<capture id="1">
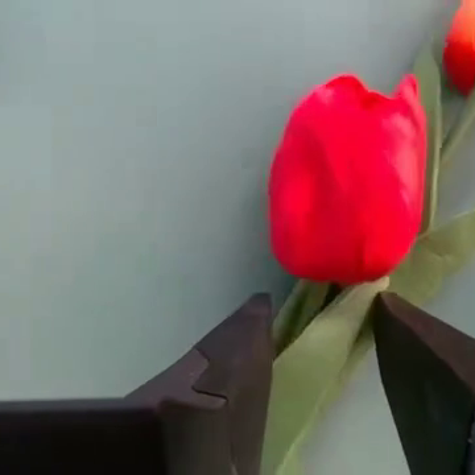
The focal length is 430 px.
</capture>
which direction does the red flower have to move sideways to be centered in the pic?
left
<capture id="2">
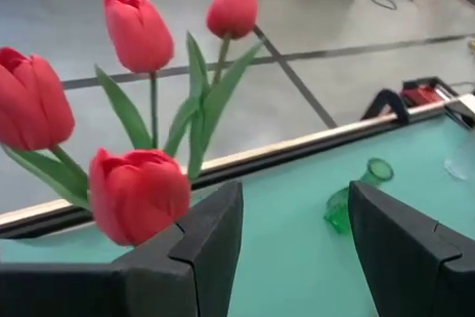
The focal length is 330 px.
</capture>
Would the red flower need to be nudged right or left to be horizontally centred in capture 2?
right
